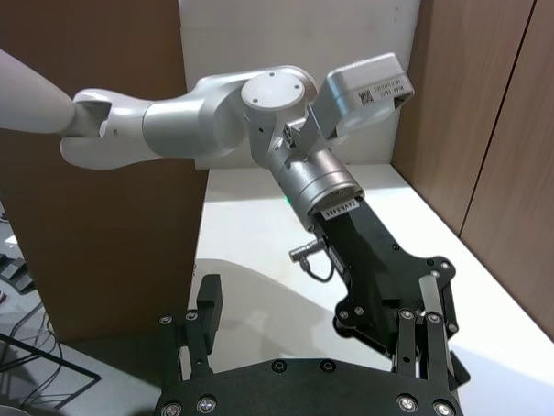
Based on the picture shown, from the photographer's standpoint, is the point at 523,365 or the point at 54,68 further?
the point at 54,68

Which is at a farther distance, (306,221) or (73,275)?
(73,275)

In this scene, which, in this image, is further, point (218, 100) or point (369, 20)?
point (369, 20)

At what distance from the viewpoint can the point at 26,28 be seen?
2.354 feet

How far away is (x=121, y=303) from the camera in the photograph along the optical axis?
118.6 centimetres

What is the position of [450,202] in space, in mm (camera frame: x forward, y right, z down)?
(713, 345, -12)

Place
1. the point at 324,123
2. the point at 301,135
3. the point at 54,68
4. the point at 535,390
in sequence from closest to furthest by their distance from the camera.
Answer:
the point at 324,123 → the point at 301,135 → the point at 535,390 → the point at 54,68

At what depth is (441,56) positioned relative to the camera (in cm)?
70.4

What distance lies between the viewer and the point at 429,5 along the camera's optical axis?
2.405 ft

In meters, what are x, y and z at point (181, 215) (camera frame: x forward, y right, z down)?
(1.012, -0.268, 0.022)

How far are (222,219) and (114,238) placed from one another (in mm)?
484

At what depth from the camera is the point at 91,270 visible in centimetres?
108.8

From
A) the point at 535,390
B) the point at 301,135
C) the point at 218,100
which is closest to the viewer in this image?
the point at 301,135

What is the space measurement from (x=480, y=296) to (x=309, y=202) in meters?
0.436

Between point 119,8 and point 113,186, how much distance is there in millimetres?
424

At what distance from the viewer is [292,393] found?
11.2cm

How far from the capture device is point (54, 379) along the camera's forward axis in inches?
46.06

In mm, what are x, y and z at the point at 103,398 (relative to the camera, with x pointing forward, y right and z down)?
(1111, -547, 598)

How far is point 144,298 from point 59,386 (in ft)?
1.272

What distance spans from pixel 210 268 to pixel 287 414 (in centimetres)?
50.7

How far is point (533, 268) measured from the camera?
517 mm

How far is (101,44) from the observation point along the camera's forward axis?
74.7cm

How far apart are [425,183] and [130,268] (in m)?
0.873
